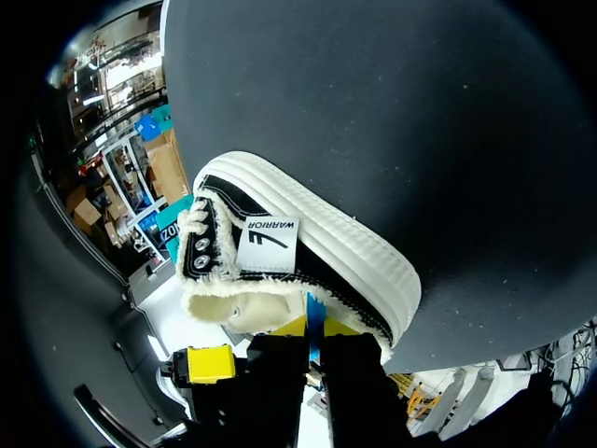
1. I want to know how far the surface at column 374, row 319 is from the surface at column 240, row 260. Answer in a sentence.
I get 8.2 cm.
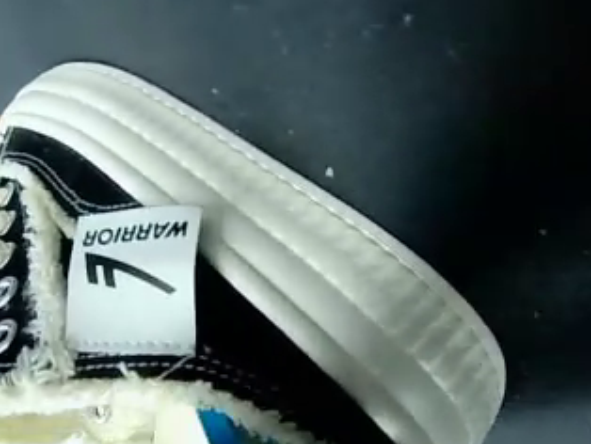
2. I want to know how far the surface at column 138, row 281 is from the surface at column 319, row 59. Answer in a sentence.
I get 6.3 cm.
